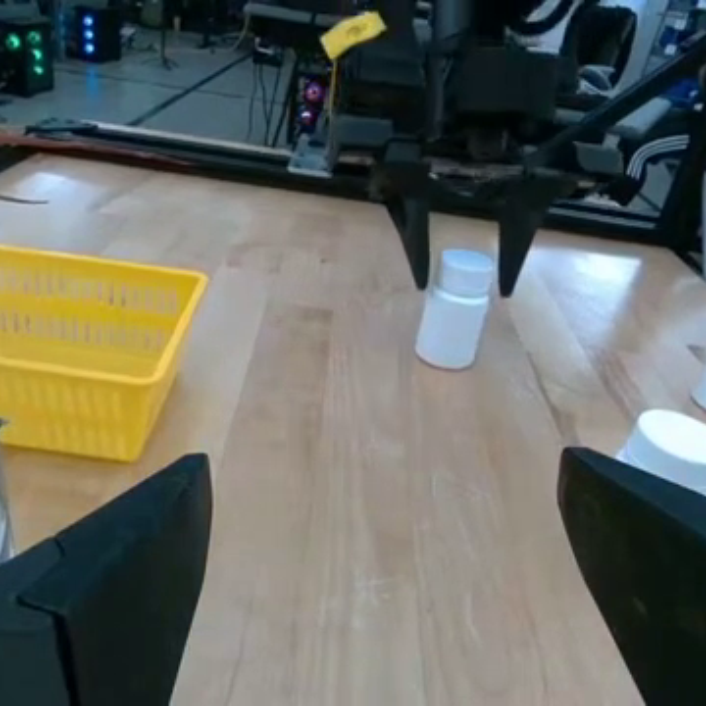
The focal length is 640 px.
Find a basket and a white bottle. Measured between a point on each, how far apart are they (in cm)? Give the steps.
Basket: at (63, 326), depth ≈ 36.6 cm
White bottle: at (455, 312), depth ≈ 39.6 cm
Offset across the image ≈ 23.3 cm
Depth offset = 39.6 − 36.6 = 3.0 cm
Distance = √(offset across the image² + depth offset²) = √(23.3² + 3.0²) = 23.5 cm
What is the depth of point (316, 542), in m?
0.27
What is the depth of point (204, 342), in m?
0.40
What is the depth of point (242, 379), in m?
0.37
